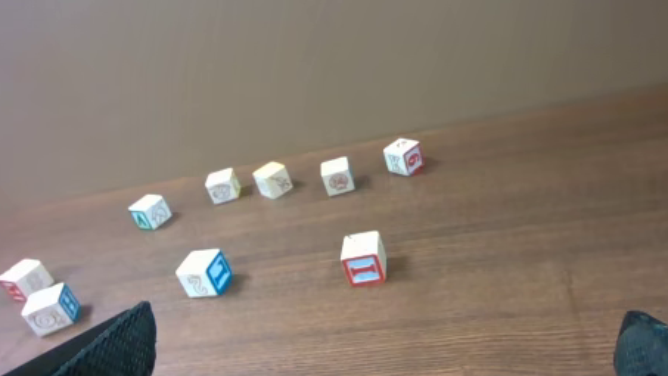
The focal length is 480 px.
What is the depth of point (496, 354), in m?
0.300
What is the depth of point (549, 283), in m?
0.342
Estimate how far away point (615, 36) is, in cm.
55.7
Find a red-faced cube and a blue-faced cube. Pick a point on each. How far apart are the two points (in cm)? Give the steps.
Red-faced cube: pixel (363, 260), depth ≈ 37.8 cm
Blue-faced cube: pixel (202, 273), depth ≈ 40.7 cm
Gap across the image ≈ 14.0 cm
Depth gap = 40.7 − 37.8 = 2.9 cm
Straight-line distance = √(gap across the image² + depth gap²) = √(14.0² + 2.9²) = 14.3 cm
